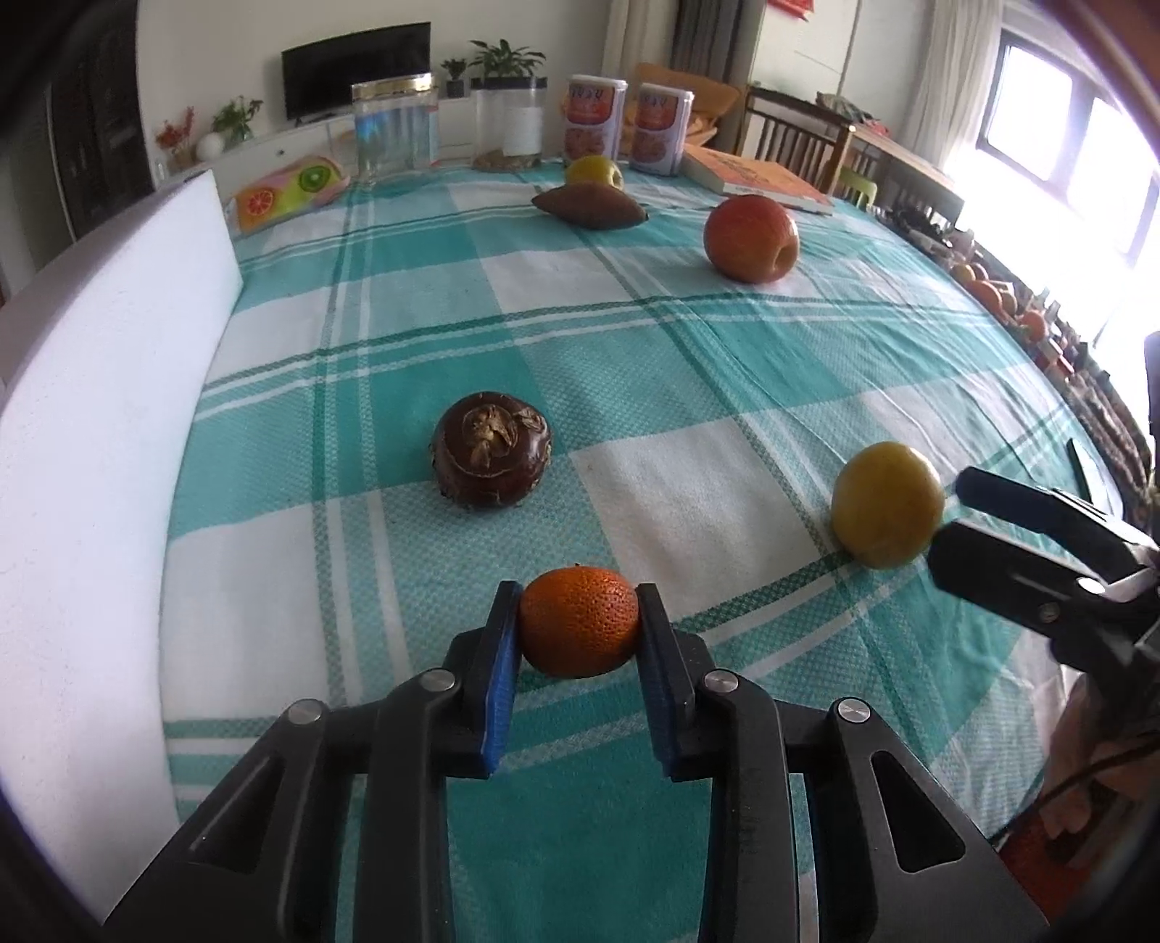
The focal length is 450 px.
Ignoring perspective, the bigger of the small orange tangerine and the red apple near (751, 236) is the red apple.
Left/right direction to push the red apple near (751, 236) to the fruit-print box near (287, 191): left.
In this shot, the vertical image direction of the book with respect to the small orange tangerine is up.
